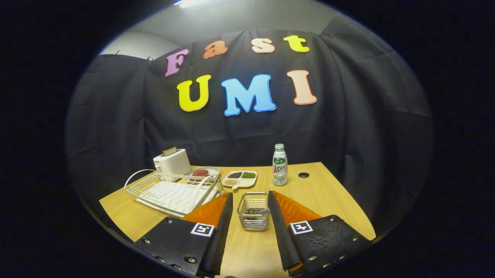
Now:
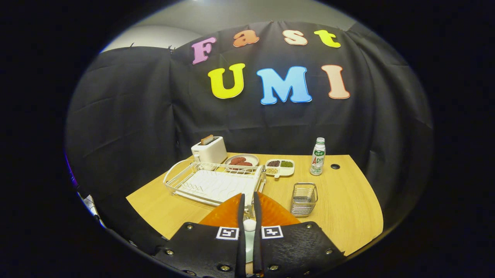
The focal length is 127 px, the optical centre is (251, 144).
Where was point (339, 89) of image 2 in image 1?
[305, 94]
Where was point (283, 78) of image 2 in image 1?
[246, 88]
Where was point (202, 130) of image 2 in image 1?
[169, 143]
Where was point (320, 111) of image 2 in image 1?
[286, 119]
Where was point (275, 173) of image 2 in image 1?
[234, 184]
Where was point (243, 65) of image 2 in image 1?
[209, 76]
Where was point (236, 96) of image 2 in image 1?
[201, 108]
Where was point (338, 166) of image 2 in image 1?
[308, 175]
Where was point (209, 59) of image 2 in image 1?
[180, 71]
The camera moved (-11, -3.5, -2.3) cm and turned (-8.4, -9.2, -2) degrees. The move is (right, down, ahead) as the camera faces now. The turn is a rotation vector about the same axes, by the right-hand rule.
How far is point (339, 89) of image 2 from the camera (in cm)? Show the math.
Same point in image 1: (305, 94)
Lens distortion: too large to triangulate
Depth: about 62.5 cm
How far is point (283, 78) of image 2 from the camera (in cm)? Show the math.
Same point in image 1: (246, 88)
Lens distortion: too large to triangulate
Depth: about 72.5 cm
